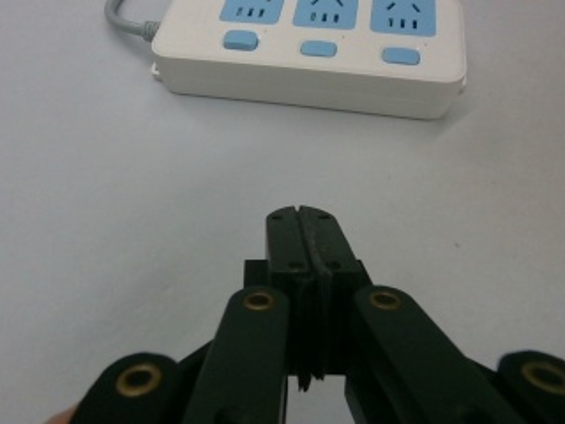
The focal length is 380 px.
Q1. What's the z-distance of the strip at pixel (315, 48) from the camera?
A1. Approx. 202 millimeters

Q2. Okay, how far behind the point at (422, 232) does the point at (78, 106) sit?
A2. Approx. 39 millimeters

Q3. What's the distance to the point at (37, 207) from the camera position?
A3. Approx. 193 millimeters

